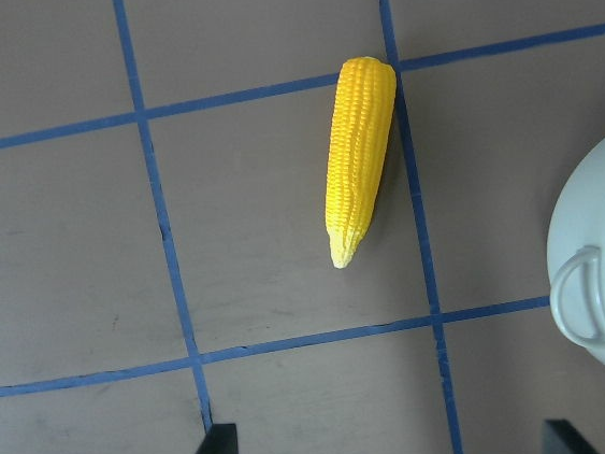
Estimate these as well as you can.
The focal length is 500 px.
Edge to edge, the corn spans 0.046 m.
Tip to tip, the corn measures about 0.181 m.
